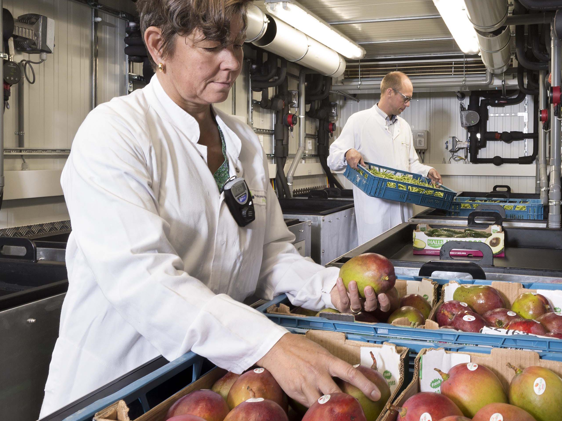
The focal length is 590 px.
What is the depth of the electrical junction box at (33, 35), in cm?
339.5
